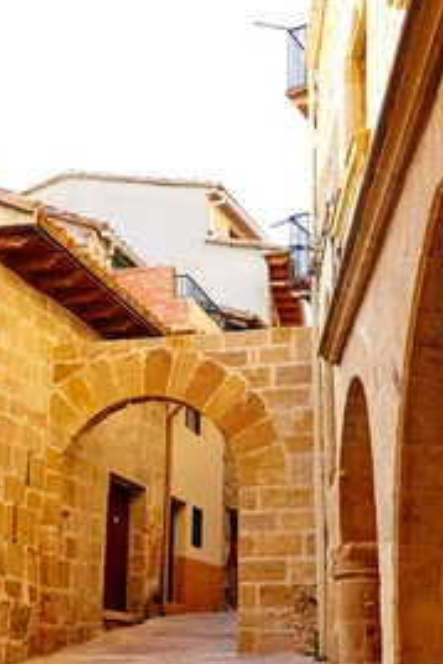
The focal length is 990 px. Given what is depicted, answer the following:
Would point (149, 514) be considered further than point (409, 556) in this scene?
Yes

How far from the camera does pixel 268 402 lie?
9.31 m

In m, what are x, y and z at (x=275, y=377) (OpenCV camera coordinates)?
(0.51, 0.44, 9.37)

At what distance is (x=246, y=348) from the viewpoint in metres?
9.52

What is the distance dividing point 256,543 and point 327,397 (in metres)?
1.56

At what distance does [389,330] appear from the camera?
14.2 feet

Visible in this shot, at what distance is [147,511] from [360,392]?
23.6 feet

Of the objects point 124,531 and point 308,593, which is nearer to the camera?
point 308,593

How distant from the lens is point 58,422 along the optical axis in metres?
9.54

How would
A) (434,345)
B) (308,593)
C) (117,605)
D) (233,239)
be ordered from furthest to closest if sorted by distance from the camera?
(233,239)
(117,605)
(308,593)
(434,345)

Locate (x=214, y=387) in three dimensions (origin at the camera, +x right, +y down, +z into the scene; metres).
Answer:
(-0.07, 0.54, 9.47)

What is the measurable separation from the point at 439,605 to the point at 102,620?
756 cm

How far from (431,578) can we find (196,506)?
12664mm

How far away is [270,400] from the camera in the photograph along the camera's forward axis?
9314mm

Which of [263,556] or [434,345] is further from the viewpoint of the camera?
[263,556]

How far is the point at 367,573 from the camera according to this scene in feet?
21.0

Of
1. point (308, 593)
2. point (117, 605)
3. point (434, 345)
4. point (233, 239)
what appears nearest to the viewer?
point (434, 345)

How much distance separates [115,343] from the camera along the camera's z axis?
9.81 m

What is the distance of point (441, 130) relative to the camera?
10.3 ft

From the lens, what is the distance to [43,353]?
952cm

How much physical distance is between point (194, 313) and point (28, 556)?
881cm

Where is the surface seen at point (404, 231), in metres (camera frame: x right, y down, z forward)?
(0.72, -0.38, 3.95)

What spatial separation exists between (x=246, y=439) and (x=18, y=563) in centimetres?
237
